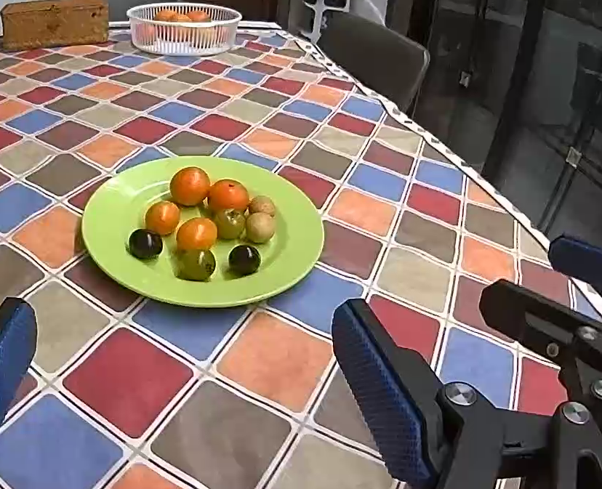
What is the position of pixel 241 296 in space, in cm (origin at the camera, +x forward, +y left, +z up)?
(33.7, 4.4, -3.9)

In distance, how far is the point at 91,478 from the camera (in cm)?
21.8

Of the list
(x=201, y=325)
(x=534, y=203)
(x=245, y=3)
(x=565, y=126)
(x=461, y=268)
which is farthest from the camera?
(x=245, y=3)

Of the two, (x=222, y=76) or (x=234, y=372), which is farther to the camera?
(x=222, y=76)

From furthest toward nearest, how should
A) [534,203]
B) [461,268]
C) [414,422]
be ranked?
[534,203], [461,268], [414,422]

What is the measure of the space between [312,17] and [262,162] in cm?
190.6

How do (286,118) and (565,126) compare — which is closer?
(286,118)

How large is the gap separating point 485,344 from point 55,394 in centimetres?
34.1

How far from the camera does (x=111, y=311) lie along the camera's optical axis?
1.051 feet

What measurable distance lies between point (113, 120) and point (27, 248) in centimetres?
28.6

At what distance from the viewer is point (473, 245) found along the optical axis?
0.481 metres

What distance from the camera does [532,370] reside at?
35.1 centimetres

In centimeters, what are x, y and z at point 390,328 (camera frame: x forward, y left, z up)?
(36.5, -7.7, -6.9)

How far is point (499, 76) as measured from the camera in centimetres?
154.3

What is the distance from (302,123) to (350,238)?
10.66 inches

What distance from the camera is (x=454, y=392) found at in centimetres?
8.9

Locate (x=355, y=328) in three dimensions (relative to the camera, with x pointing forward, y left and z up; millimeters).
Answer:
(116, -15, -22)

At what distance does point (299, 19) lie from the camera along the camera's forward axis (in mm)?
2229

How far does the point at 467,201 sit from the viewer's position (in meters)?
0.556

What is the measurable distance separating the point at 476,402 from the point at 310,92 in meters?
0.736

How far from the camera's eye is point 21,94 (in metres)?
0.599

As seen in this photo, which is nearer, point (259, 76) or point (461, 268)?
point (461, 268)

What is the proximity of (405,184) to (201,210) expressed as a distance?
0.269 meters
